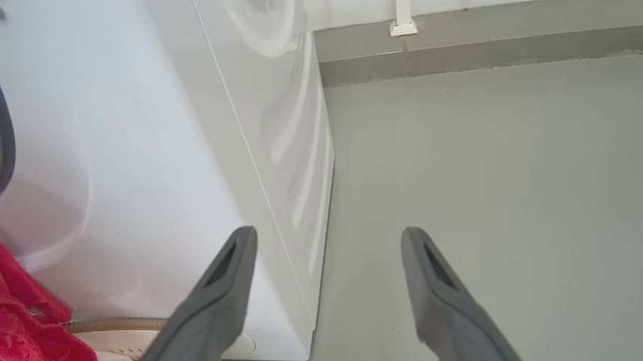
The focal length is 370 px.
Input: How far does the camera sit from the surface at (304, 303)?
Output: 43.5cm
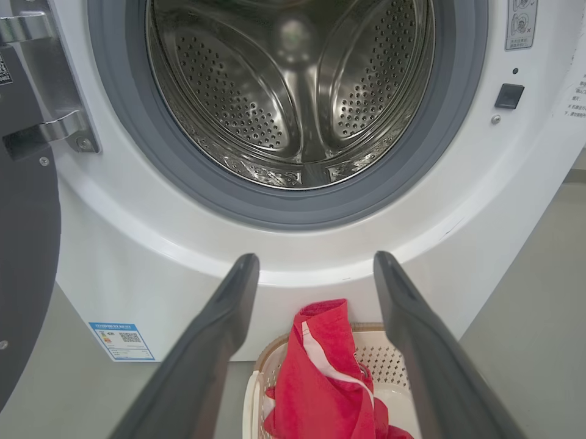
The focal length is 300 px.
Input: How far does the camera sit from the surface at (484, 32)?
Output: 22.5cm
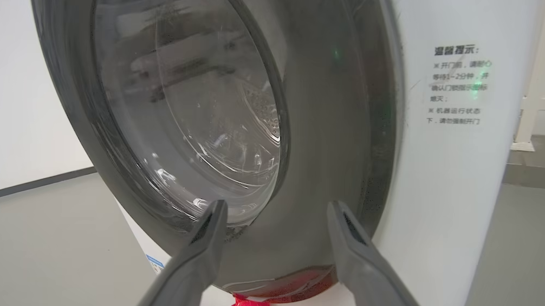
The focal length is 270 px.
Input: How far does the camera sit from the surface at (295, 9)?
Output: 15.2cm
